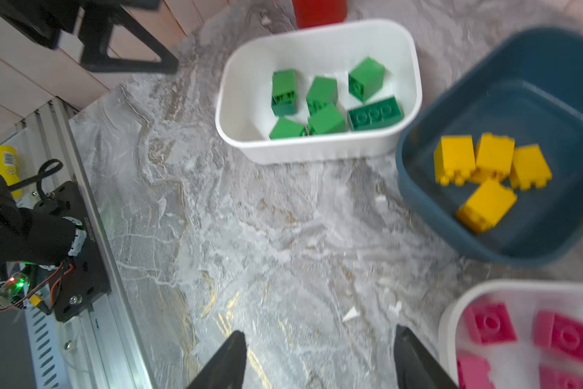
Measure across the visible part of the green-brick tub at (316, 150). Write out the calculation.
Real size ≈ 24.5 cm
Opposite edges: (216, 103), (421, 83)
Size in pixels = √((421 − 216)² + (103 − 83)²) = 206 px
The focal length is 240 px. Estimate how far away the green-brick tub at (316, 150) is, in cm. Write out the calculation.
Distance from the camera = focal length × real size / size in pixels = 240 × 24.5 / 206 = 28.5 cm
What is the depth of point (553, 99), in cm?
29.1
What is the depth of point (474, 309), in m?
0.222
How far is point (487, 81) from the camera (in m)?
0.289
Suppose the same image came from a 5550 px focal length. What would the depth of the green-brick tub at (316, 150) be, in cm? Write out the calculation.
Distance from the camera = focal length × real size / size in pixels = 5550 × 24.5 / 206 = 660.1 cm
